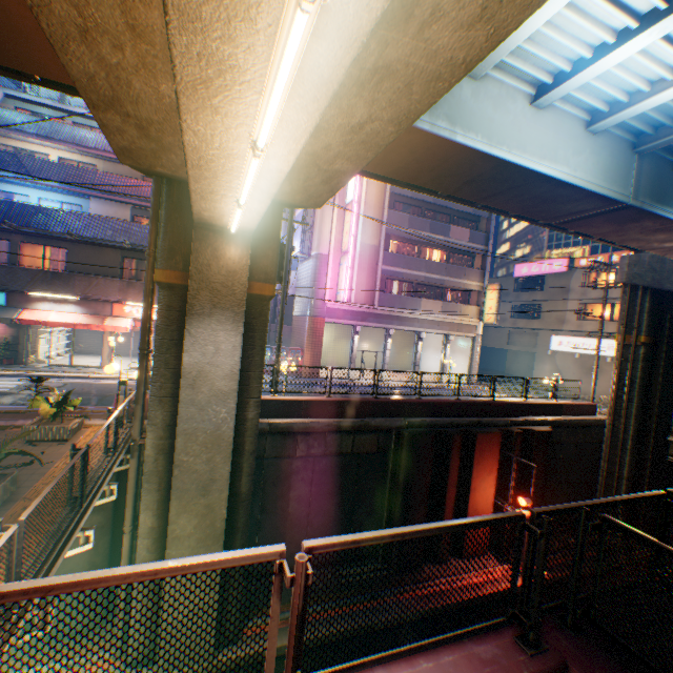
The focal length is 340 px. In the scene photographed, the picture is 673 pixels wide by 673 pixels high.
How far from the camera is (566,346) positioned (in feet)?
105

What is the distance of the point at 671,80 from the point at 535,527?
854 centimetres

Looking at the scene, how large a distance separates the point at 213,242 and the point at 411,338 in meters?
29.4

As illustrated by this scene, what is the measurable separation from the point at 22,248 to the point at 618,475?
34558mm

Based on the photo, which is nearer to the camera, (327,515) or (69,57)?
(69,57)

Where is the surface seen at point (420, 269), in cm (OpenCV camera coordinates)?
(669, -534, 2692)

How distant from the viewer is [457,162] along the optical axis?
725cm

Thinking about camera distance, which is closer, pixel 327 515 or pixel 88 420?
pixel 88 420

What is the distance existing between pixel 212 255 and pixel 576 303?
34398 millimetres

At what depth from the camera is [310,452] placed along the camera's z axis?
13414 mm

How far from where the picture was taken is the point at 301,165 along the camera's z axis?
20.7 feet

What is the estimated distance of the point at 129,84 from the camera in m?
4.48

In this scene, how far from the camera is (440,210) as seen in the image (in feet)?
94.5

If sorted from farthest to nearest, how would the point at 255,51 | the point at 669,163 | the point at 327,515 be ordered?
the point at 327,515 → the point at 669,163 → the point at 255,51

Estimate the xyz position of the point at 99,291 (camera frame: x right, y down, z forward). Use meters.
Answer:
(-13.21, -2.49, 18.75)

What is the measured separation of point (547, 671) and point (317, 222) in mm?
24463

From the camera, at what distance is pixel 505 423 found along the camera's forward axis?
16.8 m

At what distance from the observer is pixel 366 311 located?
25.6 meters

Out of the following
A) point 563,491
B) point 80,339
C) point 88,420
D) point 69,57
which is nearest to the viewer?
point 69,57

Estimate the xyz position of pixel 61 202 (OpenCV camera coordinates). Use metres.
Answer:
(-16.73, -8.16, 20.47)

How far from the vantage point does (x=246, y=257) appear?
945cm

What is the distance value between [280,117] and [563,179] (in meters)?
6.94

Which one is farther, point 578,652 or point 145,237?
point 145,237
